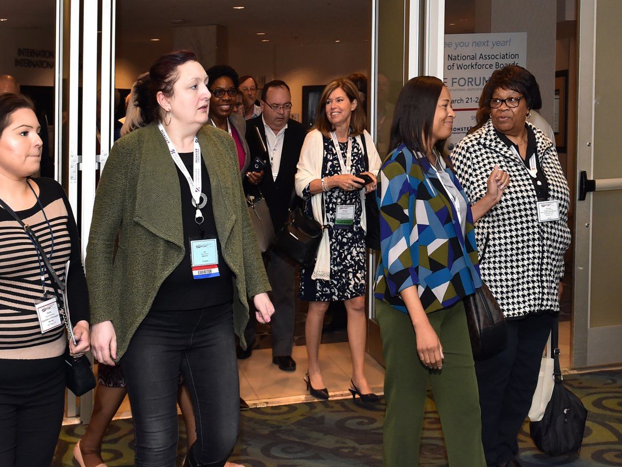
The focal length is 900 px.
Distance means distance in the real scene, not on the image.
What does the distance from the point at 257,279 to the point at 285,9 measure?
35.0ft

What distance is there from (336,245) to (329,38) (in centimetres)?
1178

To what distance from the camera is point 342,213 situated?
4994 millimetres

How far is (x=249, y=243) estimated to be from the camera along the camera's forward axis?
2.89m

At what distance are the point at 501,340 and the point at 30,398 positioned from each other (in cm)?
147

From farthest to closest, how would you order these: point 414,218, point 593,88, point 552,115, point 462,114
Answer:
1. point 552,115
2. point 462,114
3. point 593,88
4. point 414,218

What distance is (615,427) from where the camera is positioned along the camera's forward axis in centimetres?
445

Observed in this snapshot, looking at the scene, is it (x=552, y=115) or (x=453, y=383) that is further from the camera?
(x=552, y=115)

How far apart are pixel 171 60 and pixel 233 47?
14404mm

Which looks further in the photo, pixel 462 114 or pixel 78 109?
pixel 462 114

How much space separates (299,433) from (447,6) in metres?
8.44

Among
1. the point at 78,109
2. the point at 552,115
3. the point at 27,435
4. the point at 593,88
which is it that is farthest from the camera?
the point at 552,115

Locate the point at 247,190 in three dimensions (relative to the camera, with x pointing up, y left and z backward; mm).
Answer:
(250, 373, -5336)

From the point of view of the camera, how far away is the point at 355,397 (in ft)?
16.8

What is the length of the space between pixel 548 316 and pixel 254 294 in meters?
1.29

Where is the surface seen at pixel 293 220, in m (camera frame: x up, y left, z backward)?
(0.07, 0.10, -4.95)

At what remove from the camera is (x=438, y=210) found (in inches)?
113

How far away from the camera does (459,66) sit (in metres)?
7.11

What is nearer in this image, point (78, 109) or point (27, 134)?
point (27, 134)

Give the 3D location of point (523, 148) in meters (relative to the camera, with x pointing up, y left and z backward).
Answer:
(0.33, -0.83, -3.51)

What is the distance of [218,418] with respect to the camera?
276cm

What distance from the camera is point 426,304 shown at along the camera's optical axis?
2.84 metres

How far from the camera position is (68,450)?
4.26 m
